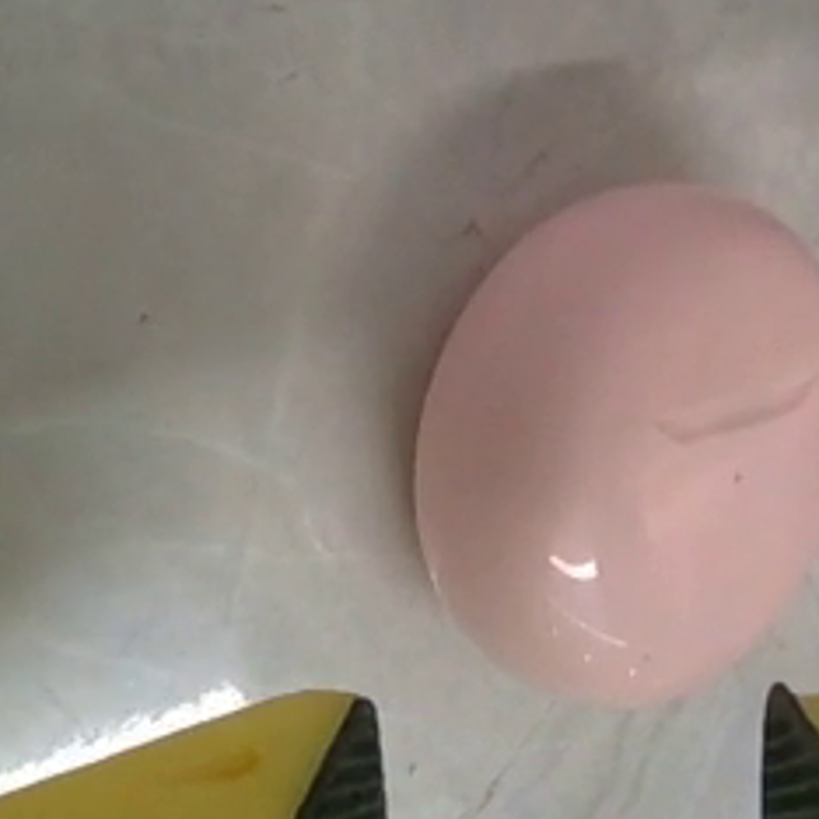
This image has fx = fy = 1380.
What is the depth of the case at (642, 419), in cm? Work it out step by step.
True size ≈ 4.6 cm
Edge pixels: (535, 679), (734, 197)
Size in pixels = √((734 - 535)² + (679 - 197)²) = 521 px
Depth = focal length · true size / size in pixels = 1380 · 4.6 / 521 = 12.2 cm
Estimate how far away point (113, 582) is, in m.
0.11
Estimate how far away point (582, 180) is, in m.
0.14
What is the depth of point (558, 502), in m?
0.11
